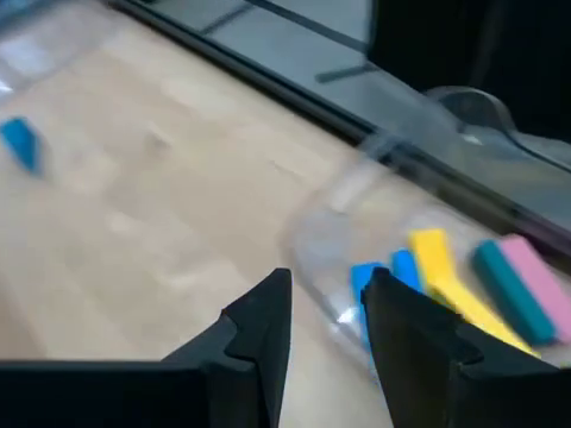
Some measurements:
If the arm picks up the long yellow block @ (430, 249) and sets it down on the pink block @ (562, 309), is its sideways motion in the image leftward?
=> no
After a left-right mirror of this image, would the pink block @ (562, 309) sit in the right or left half?
=> left
